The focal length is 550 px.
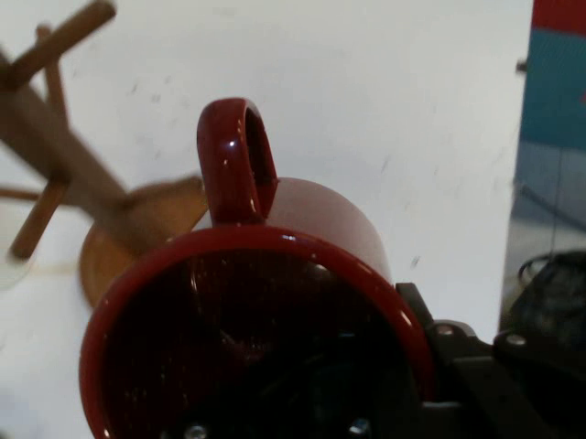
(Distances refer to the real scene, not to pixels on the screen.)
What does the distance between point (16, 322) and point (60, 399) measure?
0.268 feet

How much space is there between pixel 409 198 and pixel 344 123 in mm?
96

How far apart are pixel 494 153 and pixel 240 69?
0.842ft

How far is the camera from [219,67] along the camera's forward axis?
0.56 meters

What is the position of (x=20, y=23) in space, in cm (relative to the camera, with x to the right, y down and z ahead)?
(-30.0, -21.6, 61.5)

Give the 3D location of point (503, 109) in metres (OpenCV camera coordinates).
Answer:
(0.190, -0.100, 0.507)

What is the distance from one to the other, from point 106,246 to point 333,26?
0.31 meters

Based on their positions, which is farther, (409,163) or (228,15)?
(228,15)

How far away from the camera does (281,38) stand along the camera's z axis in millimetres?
566

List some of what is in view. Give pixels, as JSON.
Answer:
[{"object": "mug", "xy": [275, 302]}]

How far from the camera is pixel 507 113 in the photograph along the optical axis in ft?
1.65

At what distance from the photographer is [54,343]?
473 mm

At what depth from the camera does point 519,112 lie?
0.50 meters

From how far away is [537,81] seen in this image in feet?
2.95

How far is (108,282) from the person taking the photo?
467mm

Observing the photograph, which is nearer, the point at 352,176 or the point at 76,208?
the point at 76,208

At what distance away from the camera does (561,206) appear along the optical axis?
1.02 meters

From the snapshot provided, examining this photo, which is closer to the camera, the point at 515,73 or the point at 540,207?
the point at 515,73
